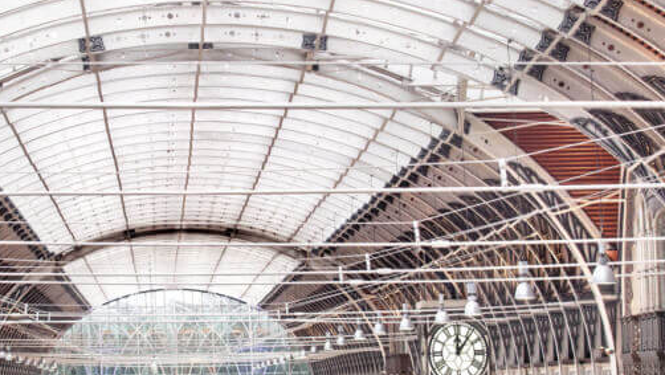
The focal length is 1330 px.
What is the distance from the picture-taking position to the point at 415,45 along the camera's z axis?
29933mm

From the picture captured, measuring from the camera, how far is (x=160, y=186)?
51.2m

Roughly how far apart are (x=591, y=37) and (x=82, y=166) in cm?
2295

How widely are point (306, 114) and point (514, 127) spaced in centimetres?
1100

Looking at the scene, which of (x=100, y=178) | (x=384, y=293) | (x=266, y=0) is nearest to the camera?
(x=266, y=0)

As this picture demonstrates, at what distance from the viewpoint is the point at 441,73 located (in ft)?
102

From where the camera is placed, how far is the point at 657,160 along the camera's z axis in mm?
27954

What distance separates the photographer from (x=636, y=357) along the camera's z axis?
2970cm

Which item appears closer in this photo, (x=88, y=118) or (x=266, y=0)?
(x=266, y=0)

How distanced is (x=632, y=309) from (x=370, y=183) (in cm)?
1279

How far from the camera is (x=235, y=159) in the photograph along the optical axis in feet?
150

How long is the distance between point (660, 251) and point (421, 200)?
12.3 m

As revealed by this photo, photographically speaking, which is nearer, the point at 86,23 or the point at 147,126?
the point at 86,23

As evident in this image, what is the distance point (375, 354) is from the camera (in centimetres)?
7270

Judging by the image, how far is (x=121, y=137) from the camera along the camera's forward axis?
136 feet

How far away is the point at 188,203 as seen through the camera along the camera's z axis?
56.8 m

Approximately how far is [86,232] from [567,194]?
1217 inches

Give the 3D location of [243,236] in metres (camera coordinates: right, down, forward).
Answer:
(-4.23, 2.32, 62.80)

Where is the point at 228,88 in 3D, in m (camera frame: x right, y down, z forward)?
(-2.87, -2.74, 36.73)

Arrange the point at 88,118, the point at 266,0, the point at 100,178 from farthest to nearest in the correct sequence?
the point at 100,178 > the point at 88,118 > the point at 266,0

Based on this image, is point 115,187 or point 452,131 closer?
point 452,131

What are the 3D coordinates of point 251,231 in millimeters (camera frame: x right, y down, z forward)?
(-3816, 2046, 62183)

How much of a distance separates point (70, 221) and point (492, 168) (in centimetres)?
2529
